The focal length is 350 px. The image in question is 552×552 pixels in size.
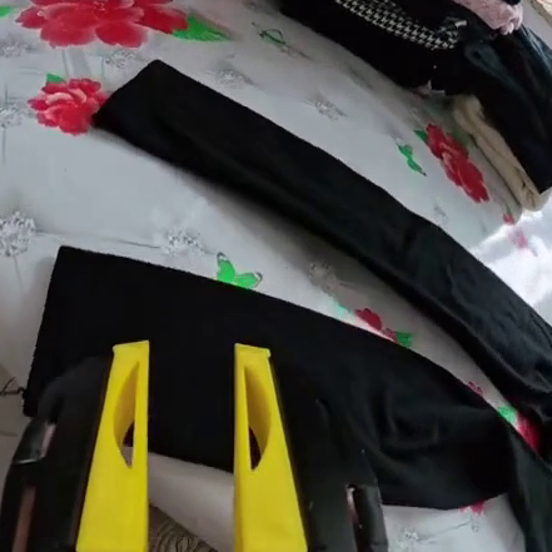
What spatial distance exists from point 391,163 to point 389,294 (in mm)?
185

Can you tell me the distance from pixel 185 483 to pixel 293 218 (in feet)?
0.722

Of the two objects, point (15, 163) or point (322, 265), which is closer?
point (15, 163)

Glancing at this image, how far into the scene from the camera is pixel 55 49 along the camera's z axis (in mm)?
279

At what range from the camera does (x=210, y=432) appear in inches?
7.78

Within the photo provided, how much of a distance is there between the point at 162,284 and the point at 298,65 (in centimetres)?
36.7

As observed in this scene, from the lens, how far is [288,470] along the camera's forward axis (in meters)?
0.073

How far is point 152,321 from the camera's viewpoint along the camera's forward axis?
212 millimetres

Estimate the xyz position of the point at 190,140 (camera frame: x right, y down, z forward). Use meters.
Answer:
(-0.066, -0.115, 0.282)

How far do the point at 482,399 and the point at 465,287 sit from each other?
0.131 metres

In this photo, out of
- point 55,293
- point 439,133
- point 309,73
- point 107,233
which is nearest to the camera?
point 55,293

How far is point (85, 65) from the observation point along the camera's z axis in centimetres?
28.4

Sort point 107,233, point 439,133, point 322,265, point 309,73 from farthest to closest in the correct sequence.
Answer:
point 439,133, point 309,73, point 322,265, point 107,233

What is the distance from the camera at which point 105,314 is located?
20.0 cm

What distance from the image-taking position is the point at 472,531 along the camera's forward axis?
0.901ft

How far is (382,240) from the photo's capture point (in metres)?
0.346

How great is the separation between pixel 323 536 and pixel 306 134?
37.1 cm

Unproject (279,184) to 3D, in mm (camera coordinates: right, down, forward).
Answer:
(5, -80, 311)

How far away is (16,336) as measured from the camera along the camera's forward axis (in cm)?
17.4

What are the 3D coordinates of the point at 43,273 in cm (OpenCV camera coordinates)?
(-14.5, -0.7, 19.1)

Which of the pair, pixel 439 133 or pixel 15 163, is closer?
pixel 15 163

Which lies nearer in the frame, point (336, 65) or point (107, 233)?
point (107, 233)

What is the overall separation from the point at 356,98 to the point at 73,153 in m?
0.374
